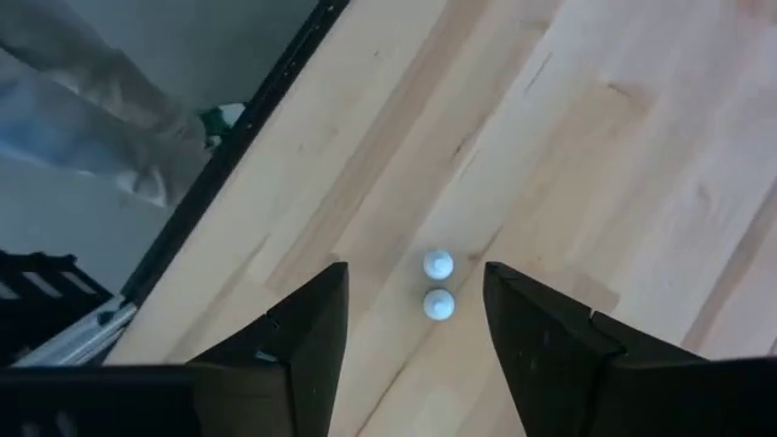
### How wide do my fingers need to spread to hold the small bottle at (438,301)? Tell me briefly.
Around 0.7 inches, I'd say.

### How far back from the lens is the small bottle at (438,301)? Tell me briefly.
The camera is 9.0 inches from the small bottle at (438,301).

